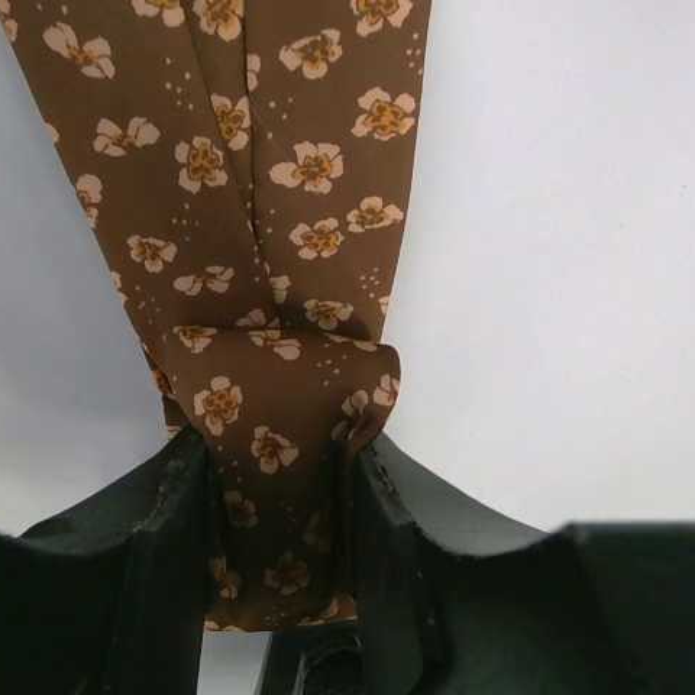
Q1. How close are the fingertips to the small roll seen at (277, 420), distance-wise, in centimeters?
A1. Roughly 3.5 cm.

